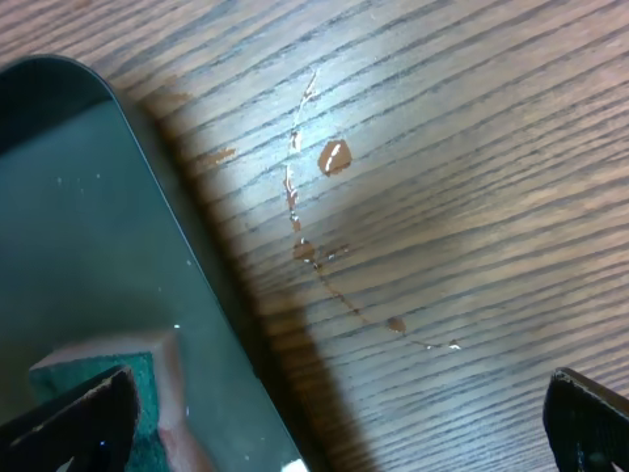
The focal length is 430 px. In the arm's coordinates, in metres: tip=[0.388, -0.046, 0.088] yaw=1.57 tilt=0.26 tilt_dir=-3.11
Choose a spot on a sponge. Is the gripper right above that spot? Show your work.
Sponge: pixel (167, 451)
Going straight down, the gripper lands at: (342, 277)
Offset right in the image ~ -0.079 m
Offset up in the image ~ -0.080 m
Image right, in the arm's axes = (cos(yaw), sin(yaw)) = (cos(1.57), sin(1.57)) = (0.001, 1.000)
Image up, in the arm's axes = (-sin(yaw), cos(yaw)) = (-1.000, 0.001)
Move = offset right * image right + offset up * image up = -0.079 * (0.001, 1.000) + (-0.080) * (-1.000, 0.001) = (0.080, -0.079) m
Goal = tip + move = (0.388, -0.046) + (0.080, -0.079) = (0.468, -0.125) m
Distance to move = sqrt(0.080**2 + (-0.079)**2) = 0.112 m
Lined up (within 0.02 m)? 0.112 >= 0.02, so no
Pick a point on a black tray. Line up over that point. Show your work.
Black tray: pixel (71, 253)
Going straight down, the gripper lands at: (342, 277)
Offset right in the image ~ -0.120 m
Offset up in the image ~ 0.010 m
Image right, in the arm's axes = (cos(yaw), sin(yaw)) = (cos(1.57), sin(1.57)) = (0.001, 1.000)
Image up, in the arm's axes = (-sin(yaw), cos(yaw)) = (-1.000, 0.001)
Move = offset right * image right + offset up * image up = -0.120 * (0.001, 1.000) + 0.010 * (-1.000, 0.001) = (-0.010, -0.120) m
Goal = tip + move = (0.388, -0.046) + (-0.010, -0.120) = (0.378, -0.166) m
Distance to move = sqrt((-0.010)**2 + (-0.120)**2) = 0.120 m
Lined up before moving (within 0.02 m)? 0.120 >= 0.02, so no
